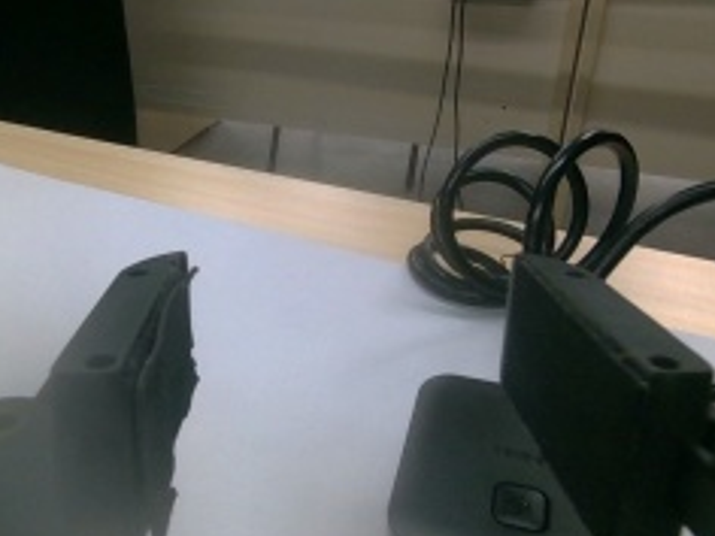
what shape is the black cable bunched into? Loose round coils
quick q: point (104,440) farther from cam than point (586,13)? No
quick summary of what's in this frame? Two dark gripper fingers reach over a white-covered wooden table, with a dark rounded device with a square button and a coiled black cable on it.
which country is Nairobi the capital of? Kenya
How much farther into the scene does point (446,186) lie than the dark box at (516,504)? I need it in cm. 14.5 cm
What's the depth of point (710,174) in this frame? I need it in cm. 138.7 cm
